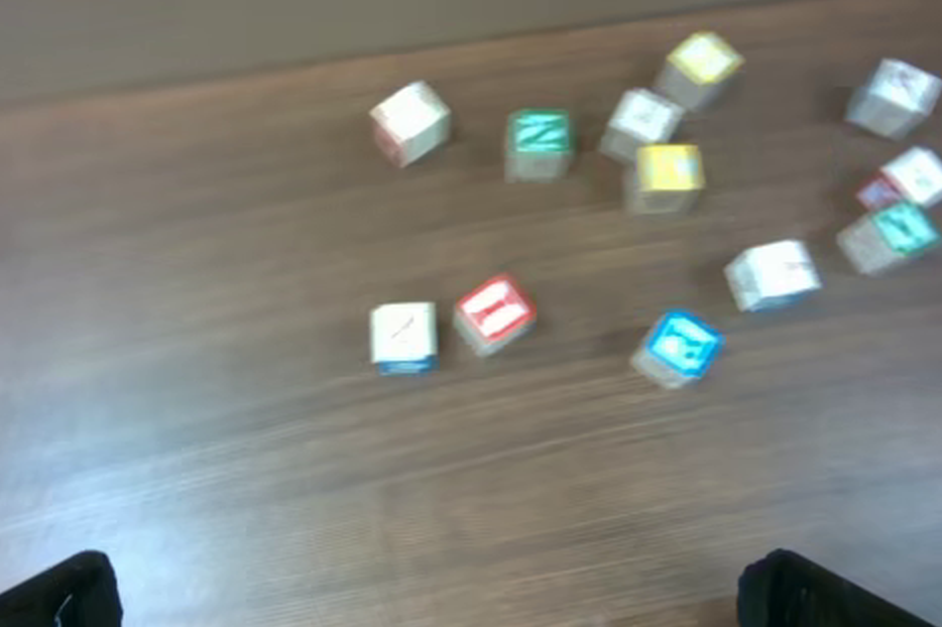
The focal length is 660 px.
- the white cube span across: 36 mm
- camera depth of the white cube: 358 mm
